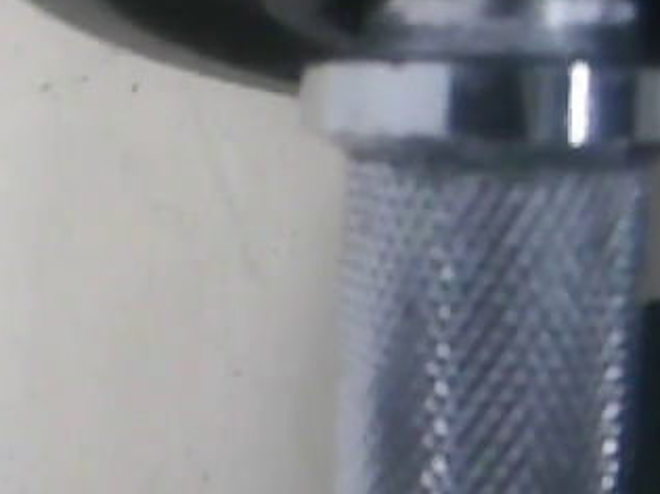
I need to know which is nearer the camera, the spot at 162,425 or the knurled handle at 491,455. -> The knurled handle at 491,455
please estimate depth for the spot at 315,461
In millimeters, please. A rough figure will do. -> Around 145 mm
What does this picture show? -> A blurry close-up of a shiny, silver metal cylinder with a knurled texture and a smooth collar, against a pale off-white surface, with a dark rounded shape at the top.
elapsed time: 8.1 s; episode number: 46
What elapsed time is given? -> 8.1 s
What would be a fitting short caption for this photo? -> Close-up of textured metal
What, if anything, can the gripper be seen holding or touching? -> No gripper is clearly visible, so nothing can be seen held
